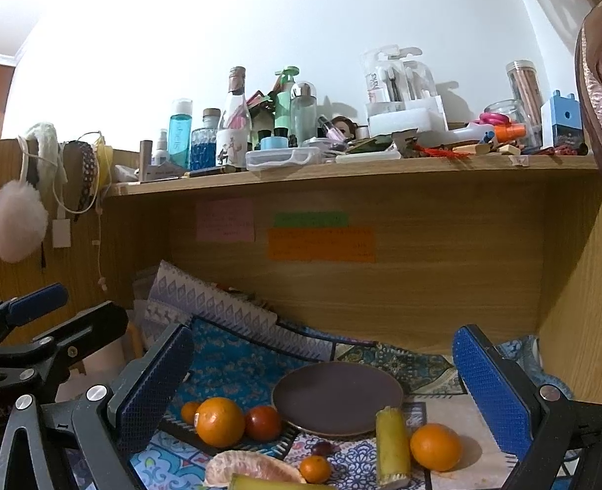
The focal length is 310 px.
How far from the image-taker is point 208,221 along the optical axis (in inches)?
25.40

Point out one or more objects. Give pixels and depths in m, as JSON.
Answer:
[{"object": "dark round plate", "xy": [338, 395], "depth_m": 0.439}, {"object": "red fruit", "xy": [263, 422], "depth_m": 0.339}]

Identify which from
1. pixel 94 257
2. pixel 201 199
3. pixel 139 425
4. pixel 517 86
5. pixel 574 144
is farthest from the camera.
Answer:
pixel 201 199

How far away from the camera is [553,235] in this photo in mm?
377

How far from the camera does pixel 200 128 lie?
0.43 m

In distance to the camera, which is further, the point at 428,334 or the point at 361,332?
the point at 361,332

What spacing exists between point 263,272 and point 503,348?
0.49 meters

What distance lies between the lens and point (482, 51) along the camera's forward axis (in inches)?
16.40

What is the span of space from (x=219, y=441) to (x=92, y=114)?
3.451ft

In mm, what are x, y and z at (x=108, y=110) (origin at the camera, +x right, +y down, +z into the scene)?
(-626, -422, 769)

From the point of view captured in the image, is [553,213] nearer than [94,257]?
Yes

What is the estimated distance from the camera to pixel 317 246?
0.57m

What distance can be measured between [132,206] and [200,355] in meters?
0.33

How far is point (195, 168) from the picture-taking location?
1.416ft

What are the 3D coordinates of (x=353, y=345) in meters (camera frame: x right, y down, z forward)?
(0.096, 0.188, 0.547)

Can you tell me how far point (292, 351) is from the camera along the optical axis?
1.802 feet

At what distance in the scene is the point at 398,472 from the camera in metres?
0.23

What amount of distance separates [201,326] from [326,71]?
20.72 inches
